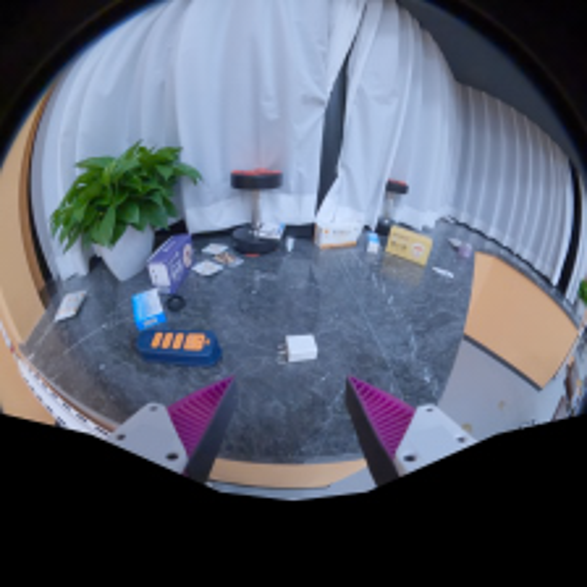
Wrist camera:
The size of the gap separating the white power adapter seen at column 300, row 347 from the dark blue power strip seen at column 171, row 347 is 4.7 inches.
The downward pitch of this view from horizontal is 36 deg.
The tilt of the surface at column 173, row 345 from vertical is 86 deg.
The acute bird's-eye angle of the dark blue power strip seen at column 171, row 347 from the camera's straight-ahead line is 80 deg.
